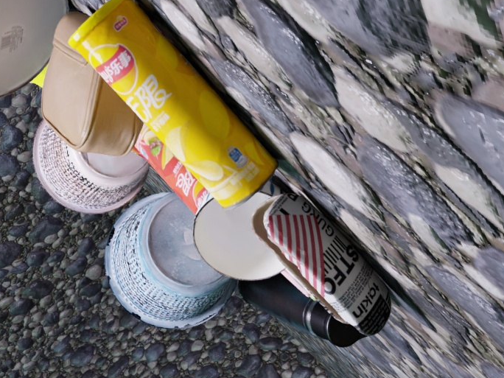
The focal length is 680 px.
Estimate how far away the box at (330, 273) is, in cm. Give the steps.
Edge pixels: (266, 208), (384, 326)
True span across the view ≈ 16.7 cm
Span in the image = sqrt((384 - 266)^2 + (326 - 208)^2) = 167 px
Depth = focal length * true span / span in the image = 680 * 16.7 / 167 = 68.0 cm
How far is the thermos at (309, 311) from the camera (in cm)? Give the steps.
Edge pixels: (240, 281), (352, 344)
True span across the view ≈ 18.9 cm
Span in the image = sqrt((352 - 240)^2 + (344 - 281)^2) = 129 px
Depth = focal length * true span / span in the image = 680 * 18.9 / 129 = 99.6 cm
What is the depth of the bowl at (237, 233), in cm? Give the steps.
Edge pixels: (267, 182), (267, 278)
True span across the view ≈ 10.5 cm
Span in the image = 278 - 182 = 96 px
Depth = focal length * true span / span in the image = 680 * 10.5 / 96 = 74.4 cm
